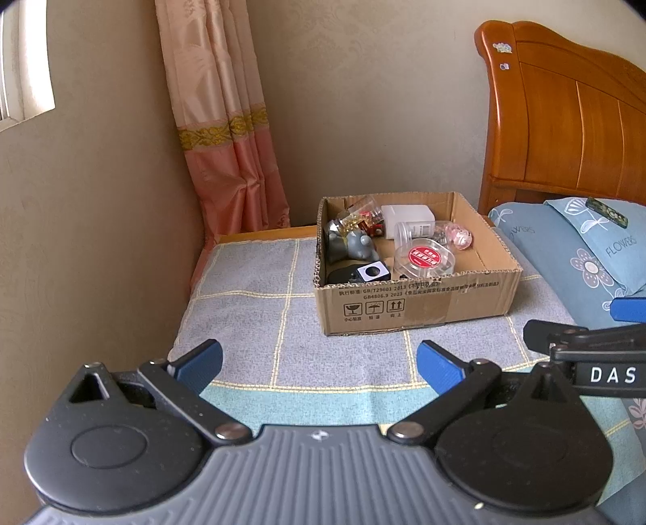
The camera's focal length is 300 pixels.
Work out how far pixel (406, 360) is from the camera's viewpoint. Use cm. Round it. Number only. 32
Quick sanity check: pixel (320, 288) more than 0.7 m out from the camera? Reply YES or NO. NO
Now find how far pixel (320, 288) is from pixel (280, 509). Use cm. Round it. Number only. 28
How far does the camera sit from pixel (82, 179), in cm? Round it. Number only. 39
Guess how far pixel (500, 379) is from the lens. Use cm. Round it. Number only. 8
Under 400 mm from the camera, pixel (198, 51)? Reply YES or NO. NO
